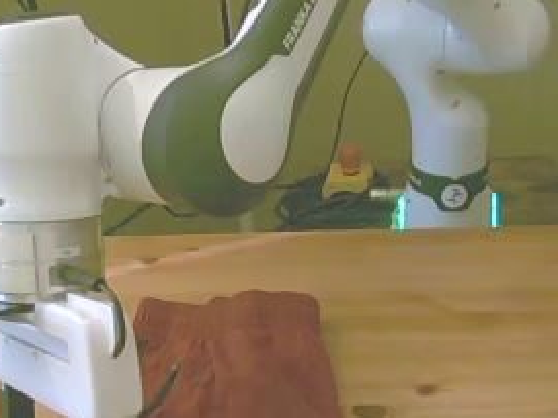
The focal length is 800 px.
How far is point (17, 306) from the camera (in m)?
0.525
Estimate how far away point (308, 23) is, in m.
0.565
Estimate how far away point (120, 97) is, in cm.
54.0
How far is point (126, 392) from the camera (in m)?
0.501
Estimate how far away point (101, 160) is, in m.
0.556
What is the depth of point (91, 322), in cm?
48.5
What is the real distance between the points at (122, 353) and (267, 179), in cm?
14.6
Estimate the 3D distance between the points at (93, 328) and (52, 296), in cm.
4.8
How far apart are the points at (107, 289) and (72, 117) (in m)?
0.113
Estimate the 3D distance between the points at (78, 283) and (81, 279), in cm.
0.4
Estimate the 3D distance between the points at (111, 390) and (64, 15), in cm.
23.5
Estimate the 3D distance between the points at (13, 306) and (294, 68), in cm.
24.6
